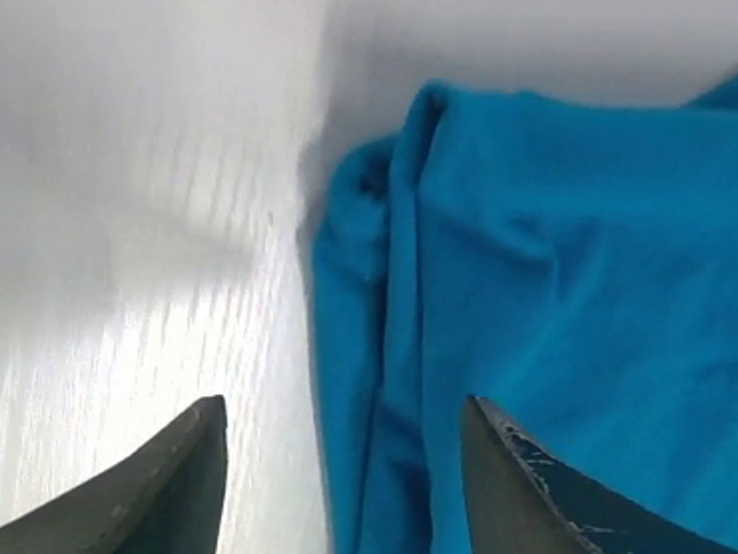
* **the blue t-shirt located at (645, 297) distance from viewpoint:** 24.3 cm.
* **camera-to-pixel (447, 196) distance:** 18.6 cm.
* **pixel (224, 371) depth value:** 18.1 cm.
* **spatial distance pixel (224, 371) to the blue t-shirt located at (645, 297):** 13.5 cm.
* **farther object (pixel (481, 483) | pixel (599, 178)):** Pixel (599, 178).
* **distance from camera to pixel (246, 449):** 19.1 cm.
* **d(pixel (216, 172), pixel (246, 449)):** 6.9 cm.
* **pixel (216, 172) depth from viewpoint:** 16.7 cm.
